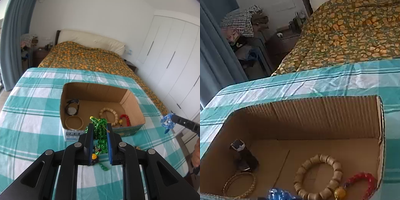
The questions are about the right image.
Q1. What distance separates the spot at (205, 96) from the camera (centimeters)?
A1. 190.8 cm.

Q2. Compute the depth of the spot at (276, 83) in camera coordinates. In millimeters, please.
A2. 743 mm.

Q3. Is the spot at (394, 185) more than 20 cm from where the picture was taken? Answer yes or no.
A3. Yes.

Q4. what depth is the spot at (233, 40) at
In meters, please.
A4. 2.136 m.

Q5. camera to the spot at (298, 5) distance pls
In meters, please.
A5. 2.422 m.

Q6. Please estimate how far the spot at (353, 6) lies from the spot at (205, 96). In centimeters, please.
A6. 149.4 cm.

